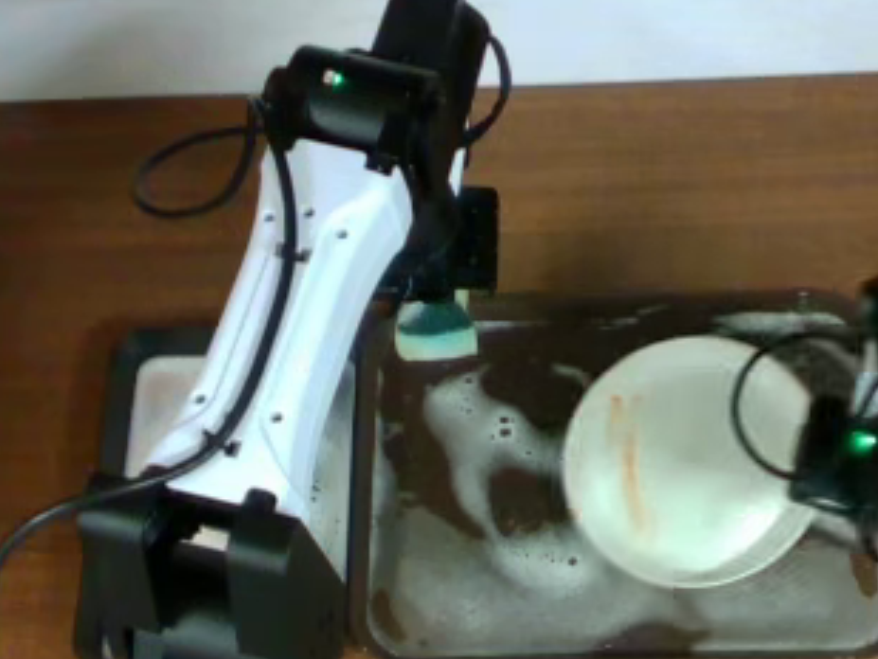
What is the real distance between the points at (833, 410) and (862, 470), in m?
0.047
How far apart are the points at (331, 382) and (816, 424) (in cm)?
33.4
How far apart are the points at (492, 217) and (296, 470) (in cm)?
28.8
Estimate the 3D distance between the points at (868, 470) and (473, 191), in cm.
29.3
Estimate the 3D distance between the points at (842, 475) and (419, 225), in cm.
30.0
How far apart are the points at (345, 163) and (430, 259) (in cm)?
17.0
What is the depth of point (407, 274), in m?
0.778
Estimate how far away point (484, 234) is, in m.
0.788
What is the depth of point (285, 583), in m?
0.528
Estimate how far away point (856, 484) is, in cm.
79.4
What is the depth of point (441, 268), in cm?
78.4
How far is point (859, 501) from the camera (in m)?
0.802
